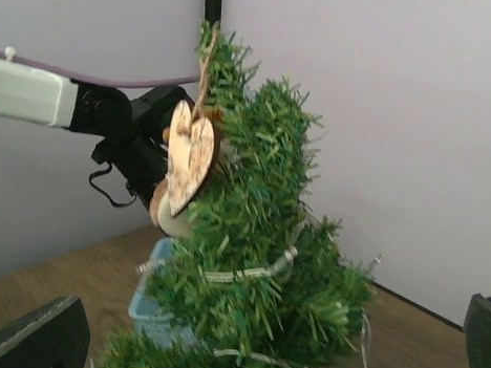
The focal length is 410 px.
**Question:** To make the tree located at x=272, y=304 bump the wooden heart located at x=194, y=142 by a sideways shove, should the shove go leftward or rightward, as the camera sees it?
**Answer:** Leftward.

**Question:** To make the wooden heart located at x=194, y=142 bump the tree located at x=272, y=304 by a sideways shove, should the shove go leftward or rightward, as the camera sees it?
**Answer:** Rightward.

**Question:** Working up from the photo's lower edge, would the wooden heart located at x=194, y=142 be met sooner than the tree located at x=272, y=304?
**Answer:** No.

